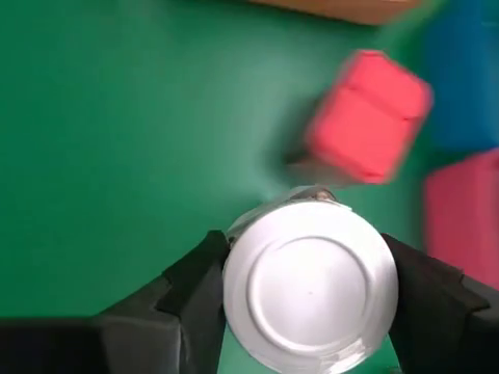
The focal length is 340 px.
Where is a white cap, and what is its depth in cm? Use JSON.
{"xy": [310, 271], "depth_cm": 8.0}
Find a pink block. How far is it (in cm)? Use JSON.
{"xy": [370, 115], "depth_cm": 17.6}
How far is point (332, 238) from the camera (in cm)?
8.0
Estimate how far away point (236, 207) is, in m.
0.247
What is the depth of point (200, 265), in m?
0.079
